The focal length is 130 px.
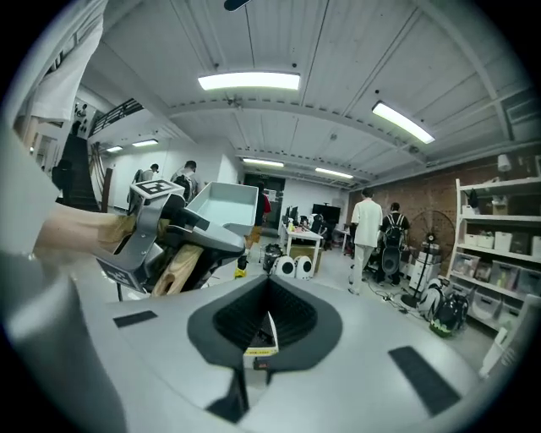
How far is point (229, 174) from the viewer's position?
354.6 centimetres

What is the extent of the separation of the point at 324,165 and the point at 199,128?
352.4 centimetres

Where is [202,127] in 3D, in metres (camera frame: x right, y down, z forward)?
(-1.638, -2.084, 2.481)

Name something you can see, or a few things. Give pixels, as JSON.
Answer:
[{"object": "pan", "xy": [224, 203]}]

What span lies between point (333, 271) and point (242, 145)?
3935 mm

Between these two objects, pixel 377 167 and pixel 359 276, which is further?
pixel 377 167

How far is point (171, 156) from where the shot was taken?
295.3cm

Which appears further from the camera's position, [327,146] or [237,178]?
[237,178]

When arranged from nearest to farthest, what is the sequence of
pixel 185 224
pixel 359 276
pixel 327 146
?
pixel 185 224
pixel 359 276
pixel 327 146

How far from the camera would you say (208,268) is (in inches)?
5.95

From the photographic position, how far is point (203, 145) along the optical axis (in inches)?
114.92

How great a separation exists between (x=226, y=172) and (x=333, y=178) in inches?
137.64

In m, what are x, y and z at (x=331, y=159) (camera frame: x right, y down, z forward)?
(1.743, -1.581, 3.296)

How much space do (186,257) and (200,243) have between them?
0.024 metres

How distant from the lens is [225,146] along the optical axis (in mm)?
2954

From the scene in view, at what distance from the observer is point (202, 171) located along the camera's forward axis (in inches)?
114.01

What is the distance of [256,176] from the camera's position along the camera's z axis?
4575 mm

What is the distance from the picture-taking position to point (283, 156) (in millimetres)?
3589
